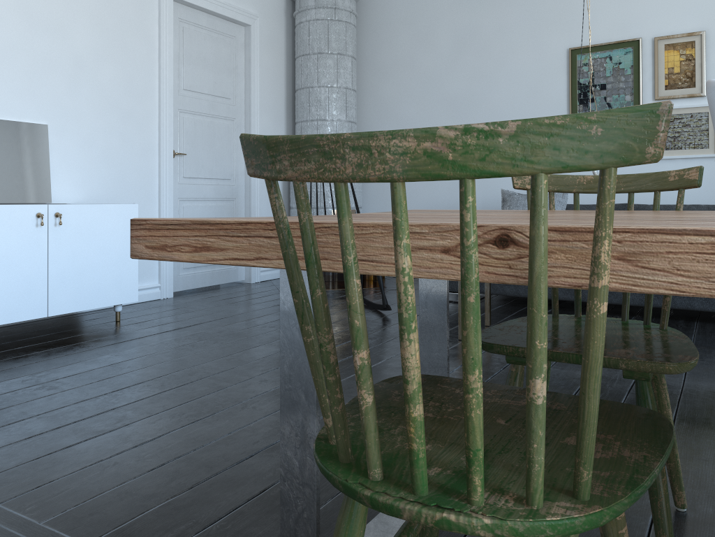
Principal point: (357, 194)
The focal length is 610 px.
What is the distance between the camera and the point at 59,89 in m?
4.02

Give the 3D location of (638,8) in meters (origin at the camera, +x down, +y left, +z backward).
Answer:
(-1.50, -2.25, -4.93)

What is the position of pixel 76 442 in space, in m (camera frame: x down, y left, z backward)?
(0.76, 0.87, -1.91)

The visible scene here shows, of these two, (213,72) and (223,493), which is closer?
(223,493)

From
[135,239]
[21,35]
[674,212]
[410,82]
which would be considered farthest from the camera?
[410,82]

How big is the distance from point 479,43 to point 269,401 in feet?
13.8

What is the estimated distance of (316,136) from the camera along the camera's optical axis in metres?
0.63

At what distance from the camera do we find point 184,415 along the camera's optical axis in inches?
84.3

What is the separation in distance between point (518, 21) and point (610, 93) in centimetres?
104

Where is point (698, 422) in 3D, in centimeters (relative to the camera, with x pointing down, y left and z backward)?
(76, -114, -206)

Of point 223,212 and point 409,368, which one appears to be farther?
point 223,212

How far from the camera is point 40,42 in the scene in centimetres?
391

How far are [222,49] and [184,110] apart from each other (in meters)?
0.73

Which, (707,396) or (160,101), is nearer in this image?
(707,396)

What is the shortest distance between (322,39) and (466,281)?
5.46 meters

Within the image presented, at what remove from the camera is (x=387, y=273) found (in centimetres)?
72

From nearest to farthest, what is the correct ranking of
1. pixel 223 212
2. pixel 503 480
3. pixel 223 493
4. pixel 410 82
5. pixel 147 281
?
pixel 503 480
pixel 223 493
pixel 147 281
pixel 223 212
pixel 410 82

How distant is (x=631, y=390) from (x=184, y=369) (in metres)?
1.87

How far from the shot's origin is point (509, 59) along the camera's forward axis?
17.9ft

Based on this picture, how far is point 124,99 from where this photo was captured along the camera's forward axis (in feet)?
14.6

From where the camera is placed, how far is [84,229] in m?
3.54

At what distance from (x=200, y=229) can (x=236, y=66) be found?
4911 millimetres

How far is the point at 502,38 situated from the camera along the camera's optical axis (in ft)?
18.1
